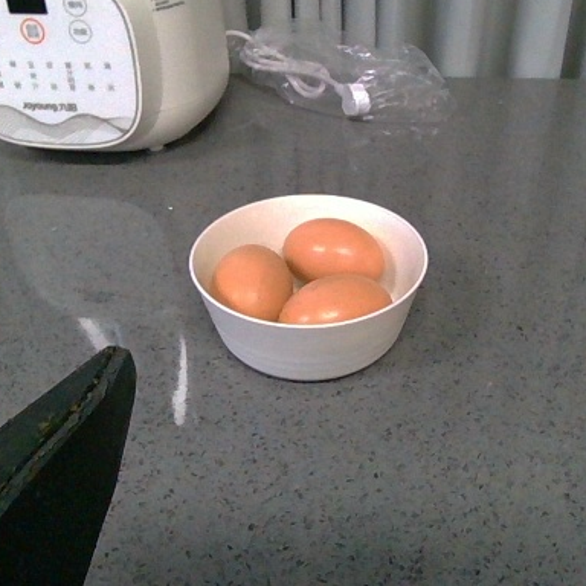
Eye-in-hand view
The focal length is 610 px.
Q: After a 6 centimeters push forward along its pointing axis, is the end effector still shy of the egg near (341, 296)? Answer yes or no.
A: yes
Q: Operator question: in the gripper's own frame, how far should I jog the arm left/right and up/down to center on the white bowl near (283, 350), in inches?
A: left 1.0 inches; down 4.4 inches
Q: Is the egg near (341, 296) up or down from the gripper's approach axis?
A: down
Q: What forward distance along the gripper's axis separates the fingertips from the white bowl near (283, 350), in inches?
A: roughly 5.2 inches
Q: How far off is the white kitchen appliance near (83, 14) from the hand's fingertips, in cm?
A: roughly 41.6 centimeters
